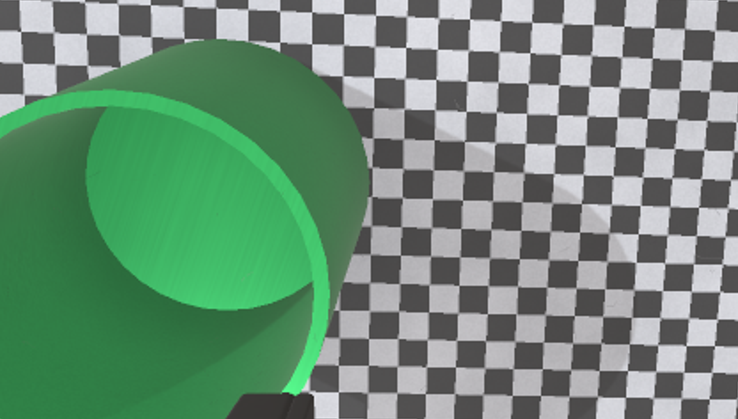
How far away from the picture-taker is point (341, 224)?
21.1cm

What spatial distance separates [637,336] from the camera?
275mm

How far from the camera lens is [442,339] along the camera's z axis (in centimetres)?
28.0

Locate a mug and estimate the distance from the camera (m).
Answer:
(139, 261), 0.277 m

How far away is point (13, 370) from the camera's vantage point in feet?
0.708

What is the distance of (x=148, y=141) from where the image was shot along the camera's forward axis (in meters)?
0.267

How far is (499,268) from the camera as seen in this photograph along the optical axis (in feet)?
0.894

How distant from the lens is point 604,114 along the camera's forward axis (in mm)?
257

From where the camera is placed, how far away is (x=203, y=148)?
0.266m
